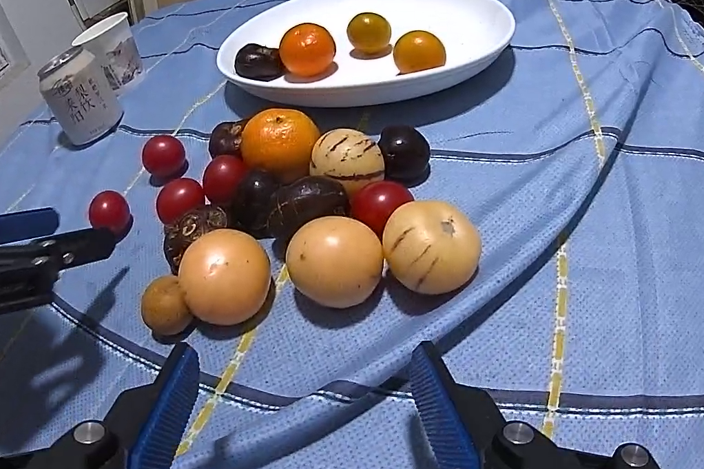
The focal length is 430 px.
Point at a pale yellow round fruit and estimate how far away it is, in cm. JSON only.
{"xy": [432, 246], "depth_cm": 15.7}
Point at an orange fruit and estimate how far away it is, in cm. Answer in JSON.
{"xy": [278, 138], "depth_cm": 22.6}
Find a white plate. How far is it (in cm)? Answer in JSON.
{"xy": [474, 25], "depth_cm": 32.4}
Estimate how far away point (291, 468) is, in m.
0.143
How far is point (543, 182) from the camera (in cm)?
19.2
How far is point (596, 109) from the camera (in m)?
0.215
